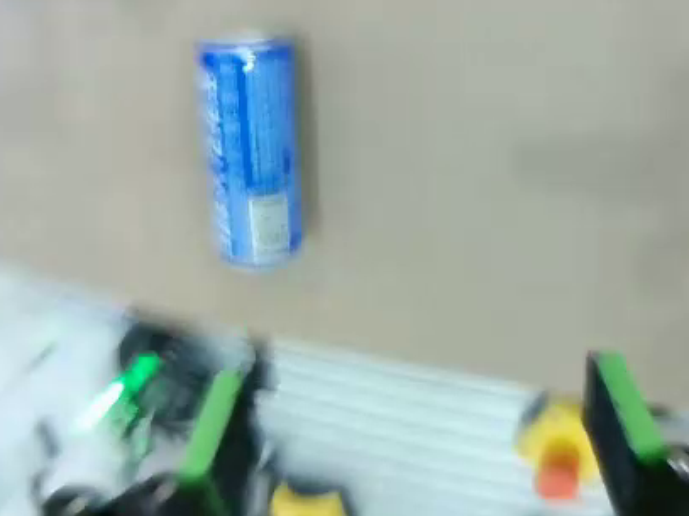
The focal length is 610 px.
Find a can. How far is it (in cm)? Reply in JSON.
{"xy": [246, 73], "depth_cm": 31.0}
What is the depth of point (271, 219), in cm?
34.3
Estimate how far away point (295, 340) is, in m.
0.426
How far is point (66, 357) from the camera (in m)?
0.670
